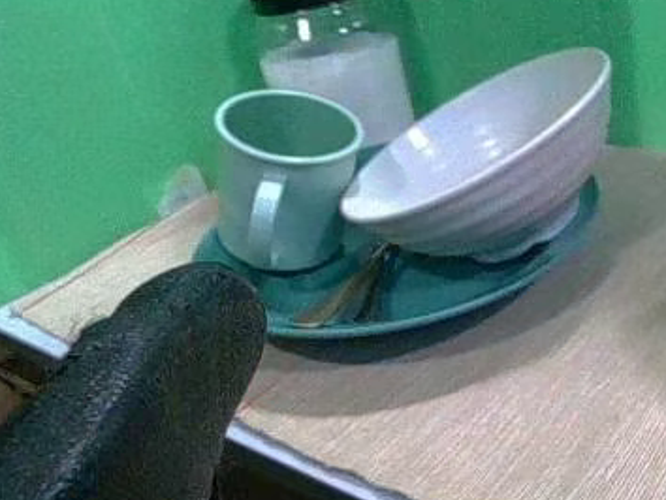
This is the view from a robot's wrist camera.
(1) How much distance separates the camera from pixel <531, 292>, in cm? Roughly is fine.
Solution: 36 centimeters
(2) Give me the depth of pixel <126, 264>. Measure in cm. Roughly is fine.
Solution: 50 centimeters
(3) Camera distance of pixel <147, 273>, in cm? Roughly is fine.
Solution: 48 centimeters
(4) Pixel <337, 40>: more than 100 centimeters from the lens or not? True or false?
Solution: False
